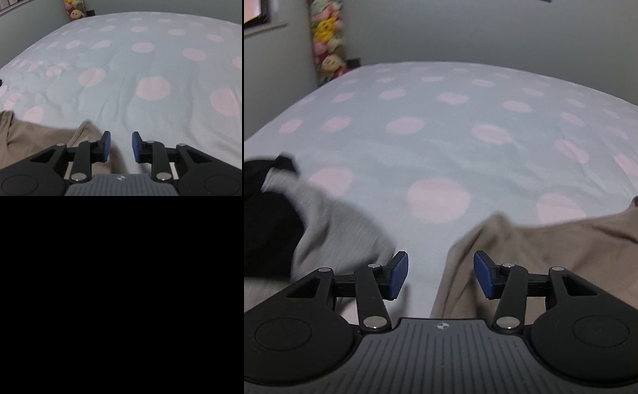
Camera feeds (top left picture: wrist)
Looking through the camera, point (188, 112) is about 20.6 centimetres away.
Along the camera's viewing axis, point (7, 98) is 35.2 centimetres out.
Between point (121, 17) and point (137, 45), the distance is 41.2 centimetres.
